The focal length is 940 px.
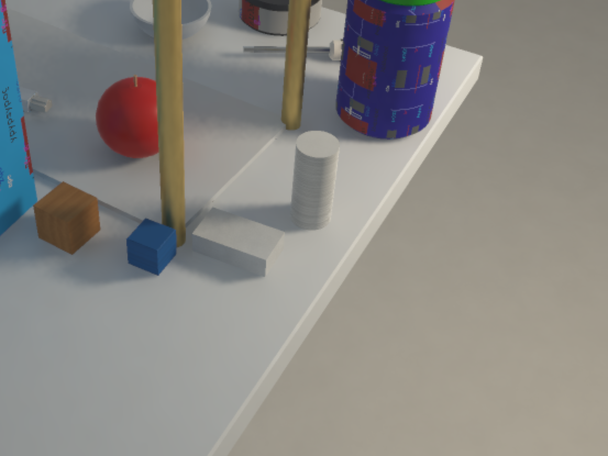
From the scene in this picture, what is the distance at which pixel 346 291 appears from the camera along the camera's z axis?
156.0cm

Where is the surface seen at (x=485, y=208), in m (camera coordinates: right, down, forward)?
(0.334, -0.036, 1.740)

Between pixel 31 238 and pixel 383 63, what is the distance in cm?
31.3

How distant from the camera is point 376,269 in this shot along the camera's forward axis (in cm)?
160.3

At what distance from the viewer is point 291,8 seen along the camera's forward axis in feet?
2.445

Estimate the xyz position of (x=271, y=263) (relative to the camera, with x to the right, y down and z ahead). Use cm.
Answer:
(-2.4, 2.6, 69.5)

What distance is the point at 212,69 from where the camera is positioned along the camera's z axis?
88.6cm

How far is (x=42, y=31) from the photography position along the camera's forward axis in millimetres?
906

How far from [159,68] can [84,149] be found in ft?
0.667

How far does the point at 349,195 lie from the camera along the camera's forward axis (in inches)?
30.19

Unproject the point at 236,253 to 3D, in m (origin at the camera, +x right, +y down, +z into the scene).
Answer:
(-0.049, 0.019, 0.688)

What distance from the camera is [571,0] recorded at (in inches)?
92.01

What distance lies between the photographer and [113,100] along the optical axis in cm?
73.5

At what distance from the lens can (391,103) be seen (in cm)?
79.2
